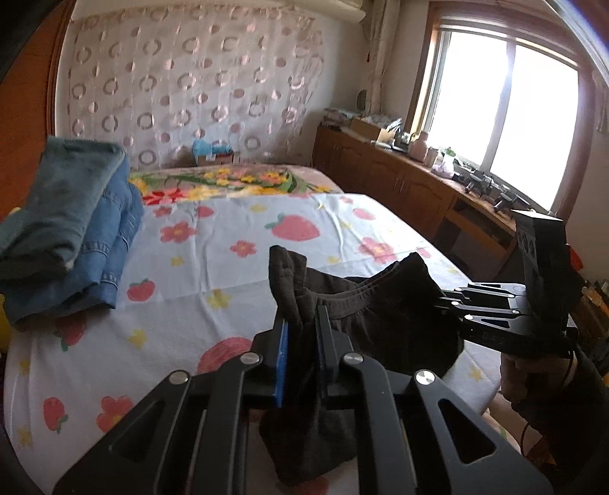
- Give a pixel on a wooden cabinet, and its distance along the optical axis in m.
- (400, 179), 1.4 meters
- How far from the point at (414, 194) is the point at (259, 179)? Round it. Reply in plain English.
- Best guess: 1.0 meters.
